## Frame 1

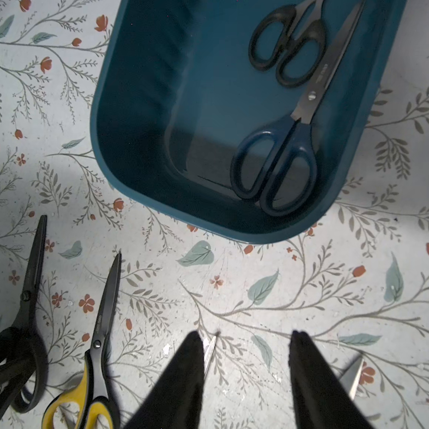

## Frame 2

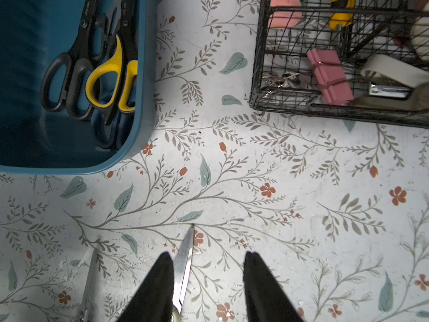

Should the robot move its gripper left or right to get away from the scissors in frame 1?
left
